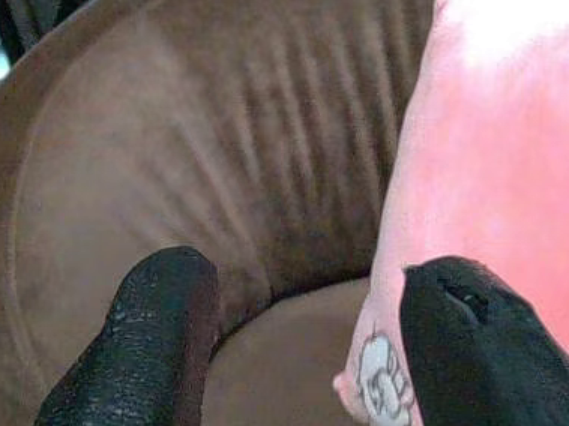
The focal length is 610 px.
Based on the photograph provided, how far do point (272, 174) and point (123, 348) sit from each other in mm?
555

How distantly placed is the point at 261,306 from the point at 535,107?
383mm

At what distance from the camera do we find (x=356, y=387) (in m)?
0.496

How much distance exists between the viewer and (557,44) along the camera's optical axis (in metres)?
0.398

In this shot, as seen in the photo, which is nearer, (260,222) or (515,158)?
(515,158)

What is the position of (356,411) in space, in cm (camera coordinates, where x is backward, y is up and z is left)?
(-50.7, -16.6, -6.0)

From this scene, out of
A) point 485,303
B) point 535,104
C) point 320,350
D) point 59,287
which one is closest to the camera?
point 485,303

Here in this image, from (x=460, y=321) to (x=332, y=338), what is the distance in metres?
0.576

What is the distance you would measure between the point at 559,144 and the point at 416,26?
0.260 meters

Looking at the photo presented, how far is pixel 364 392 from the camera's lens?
48.8 cm

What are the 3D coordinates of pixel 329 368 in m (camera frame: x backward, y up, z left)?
(-0.605, -0.154, -0.045)

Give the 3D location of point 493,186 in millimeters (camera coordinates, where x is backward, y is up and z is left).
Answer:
(-407, 17, -137)

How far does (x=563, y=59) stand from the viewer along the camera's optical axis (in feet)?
1.282

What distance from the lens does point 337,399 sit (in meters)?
0.569

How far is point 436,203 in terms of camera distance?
436 mm

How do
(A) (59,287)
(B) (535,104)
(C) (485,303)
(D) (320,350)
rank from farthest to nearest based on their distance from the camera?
(D) (320,350) > (A) (59,287) > (B) (535,104) > (C) (485,303)

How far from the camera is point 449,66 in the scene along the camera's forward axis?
0.456 meters

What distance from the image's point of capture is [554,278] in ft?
1.243

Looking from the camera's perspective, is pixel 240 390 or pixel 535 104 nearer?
pixel 535 104

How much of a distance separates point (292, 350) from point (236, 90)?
270 millimetres

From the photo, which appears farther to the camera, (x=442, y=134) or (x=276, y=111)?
(x=276, y=111)

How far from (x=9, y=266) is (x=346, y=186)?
0.329 meters

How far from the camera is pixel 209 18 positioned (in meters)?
0.595
